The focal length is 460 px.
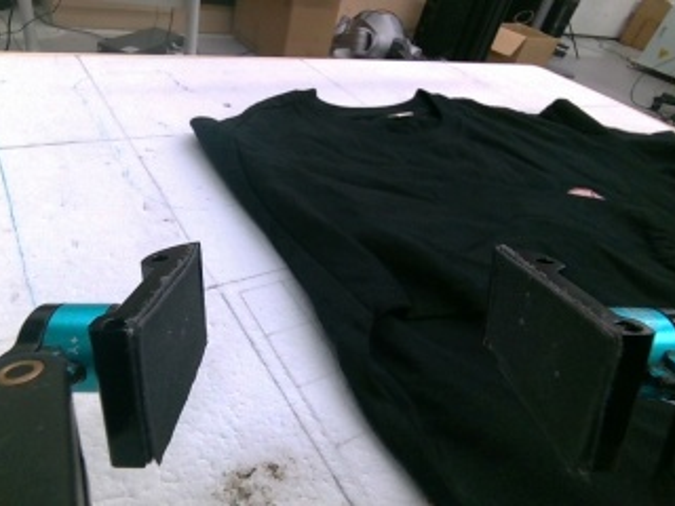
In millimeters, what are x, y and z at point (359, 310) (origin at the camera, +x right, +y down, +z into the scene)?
(8, 22, 176)

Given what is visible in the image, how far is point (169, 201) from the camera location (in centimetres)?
22.0

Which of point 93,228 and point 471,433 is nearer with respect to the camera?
point 471,433

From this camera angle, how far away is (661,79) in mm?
3909

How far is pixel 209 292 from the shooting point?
7.13 inches

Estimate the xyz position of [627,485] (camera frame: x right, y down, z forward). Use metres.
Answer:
(0.091, 0.073, 0.150)

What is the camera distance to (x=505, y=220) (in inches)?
10.71

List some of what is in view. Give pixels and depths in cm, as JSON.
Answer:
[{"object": "small brown stain", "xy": [249, 483], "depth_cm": 12.9}]

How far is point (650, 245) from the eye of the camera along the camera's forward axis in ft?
0.959

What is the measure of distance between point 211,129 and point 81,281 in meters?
0.120

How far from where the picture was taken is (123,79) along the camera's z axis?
0.317 meters

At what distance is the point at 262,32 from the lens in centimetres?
233.4

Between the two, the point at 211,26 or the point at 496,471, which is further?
the point at 211,26

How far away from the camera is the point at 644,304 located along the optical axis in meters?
0.239

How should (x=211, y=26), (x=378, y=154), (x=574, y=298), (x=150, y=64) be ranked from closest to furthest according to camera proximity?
(x=574, y=298) → (x=378, y=154) → (x=150, y=64) → (x=211, y=26)

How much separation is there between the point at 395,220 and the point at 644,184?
0.248m

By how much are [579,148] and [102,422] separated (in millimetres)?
413

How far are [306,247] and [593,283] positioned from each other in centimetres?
15.0
